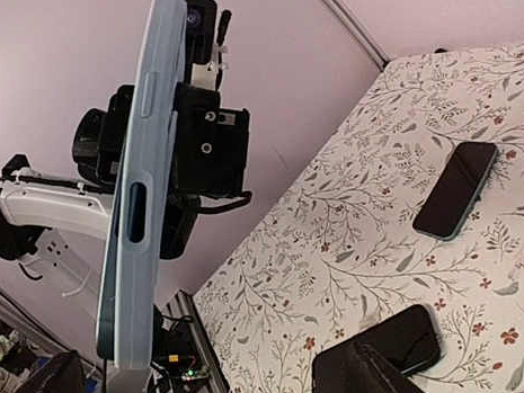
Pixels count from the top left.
| TCP advance needed to reach the phone located at (446,207) | 28.7 centimetres |
| side shift to align with the phone located at (446,207) | right: 29.2 centimetres |
